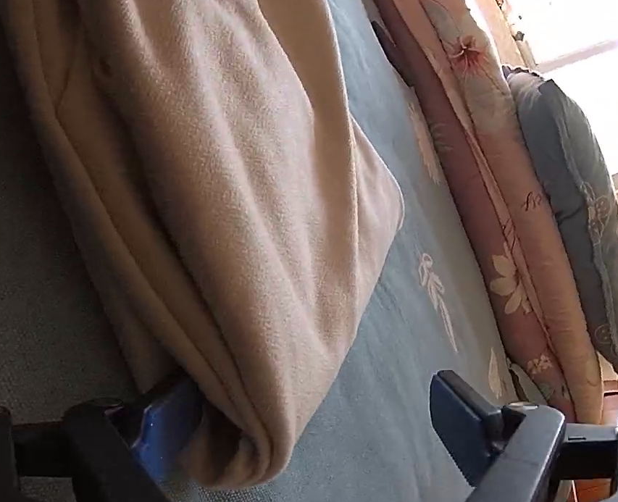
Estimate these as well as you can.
By my estimate, the spot at 552,254 is 1.026 m from the camera.
By my estimate, the spot at 615,77 is 2.298 m from the camera.
The depth of the spot at 453,205 is 1.006 m.
